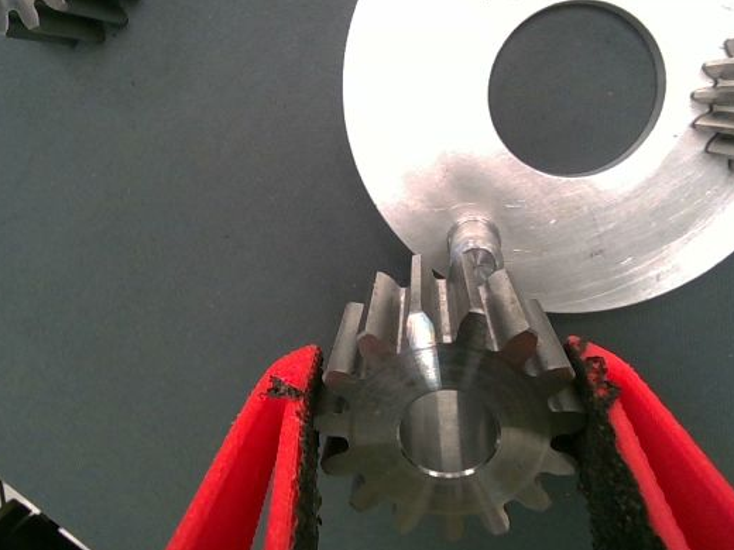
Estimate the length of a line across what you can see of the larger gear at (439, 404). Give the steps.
Actual span: about 4.2 cm
Opposite edges: (328, 472), (554, 335)
Apparent span = sqrt((554 - 328)^2 + (472 - 335)^2) = 264 px
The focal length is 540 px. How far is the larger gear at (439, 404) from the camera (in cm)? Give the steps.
Depth = focal length * actual span / apparent span = 540 * 4.2 / 264 = 8.6 cm
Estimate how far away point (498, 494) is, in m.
0.085
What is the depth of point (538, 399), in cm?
8.0
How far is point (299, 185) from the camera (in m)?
0.178
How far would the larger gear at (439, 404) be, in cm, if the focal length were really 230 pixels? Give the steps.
Depth = focal length * actual span / apparent span = 230 * 4.2 / 264 = 3.7 cm
